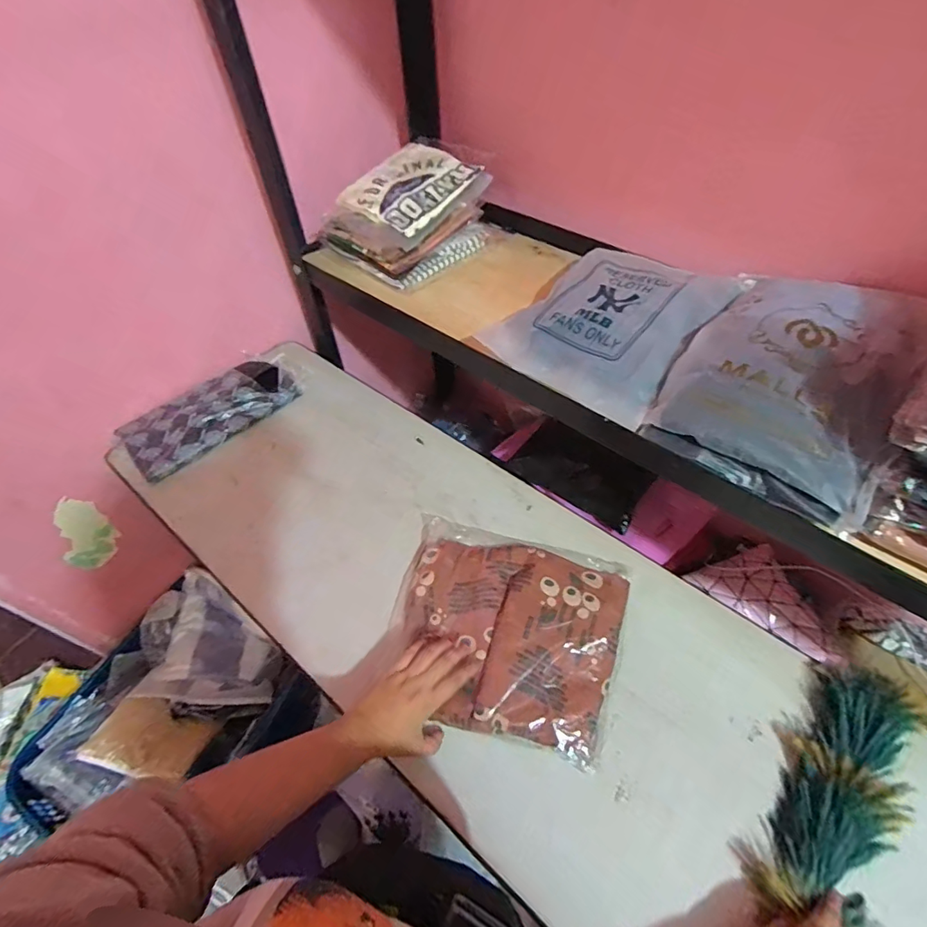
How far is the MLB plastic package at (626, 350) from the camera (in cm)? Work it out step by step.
Edge pixels: (729, 277), (615, 424)
Actual size: about 29.8 cm
Size in pixels = sqrt((729 - 615)^2 + (424 - 277)^2) = 186 px
Focal length: about 490 px
Distance from the camera = focal length * actual size / size in pixels = 490 * 29.8 / 186 = 78.5 cm
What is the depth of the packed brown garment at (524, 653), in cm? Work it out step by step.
Edge pixels: (395, 612), (615, 669)
Actual size: about 31.4 cm
Size in pixels = sqrt((615 - 395)^2 + (669 - 612)^2) = 227 px
Distance from the camera = focal length * actual size / size in pixels = 490 * 31.4 / 227 = 67.8 cm
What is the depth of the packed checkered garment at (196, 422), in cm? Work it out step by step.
Edge pixels: (131, 461), (287, 372)
Actual size: about 36.4 cm
Size in pixels = sqrt((287 - 131)^2 + (461 - 372)^2) = 180 px
Distance from the camera = focal length * actual size / size in pixels = 490 * 36.4 / 180 = 99.1 cm
